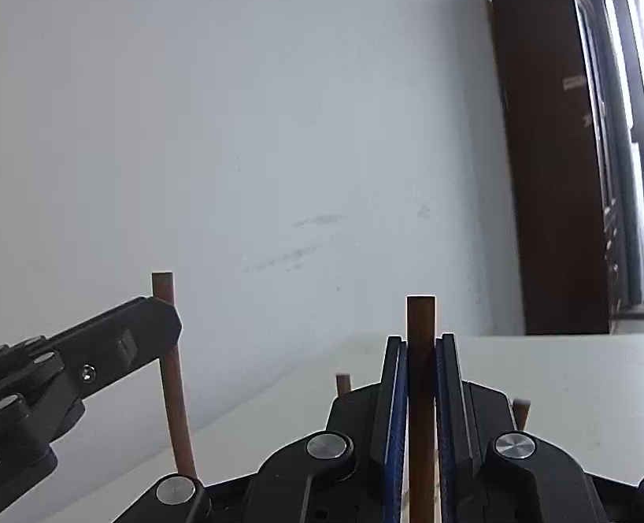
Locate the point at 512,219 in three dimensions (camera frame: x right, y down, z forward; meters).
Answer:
(0.759, -0.168, 1.823)

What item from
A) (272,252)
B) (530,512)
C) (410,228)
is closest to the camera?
(530,512)

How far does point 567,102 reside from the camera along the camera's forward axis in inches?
64.13

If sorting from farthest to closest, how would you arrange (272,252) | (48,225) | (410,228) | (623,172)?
(623,172)
(410,228)
(272,252)
(48,225)

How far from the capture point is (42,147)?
0.558m

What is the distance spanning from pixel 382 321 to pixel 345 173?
0.358 meters

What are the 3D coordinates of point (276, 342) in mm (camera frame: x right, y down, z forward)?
(-86, 148, 886)

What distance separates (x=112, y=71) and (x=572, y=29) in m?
1.689

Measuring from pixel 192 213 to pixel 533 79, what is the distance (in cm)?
153.2

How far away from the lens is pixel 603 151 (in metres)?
1.716

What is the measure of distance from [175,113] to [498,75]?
4.903 ft

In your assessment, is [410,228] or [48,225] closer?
[48,225]

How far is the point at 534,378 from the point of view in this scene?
0.644m

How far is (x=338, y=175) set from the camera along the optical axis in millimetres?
1030

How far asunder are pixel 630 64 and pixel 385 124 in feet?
6.136

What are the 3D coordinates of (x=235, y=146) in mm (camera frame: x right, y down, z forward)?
(-157, -196, 822)

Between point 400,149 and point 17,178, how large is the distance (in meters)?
0.931

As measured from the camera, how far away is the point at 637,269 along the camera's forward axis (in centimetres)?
220.9

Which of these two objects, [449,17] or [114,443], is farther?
[449,17]

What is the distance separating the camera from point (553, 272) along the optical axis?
1804 mm

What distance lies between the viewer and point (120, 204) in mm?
657

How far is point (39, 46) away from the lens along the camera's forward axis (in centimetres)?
53.5

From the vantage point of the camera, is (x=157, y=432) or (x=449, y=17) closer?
(x=157, y=432)
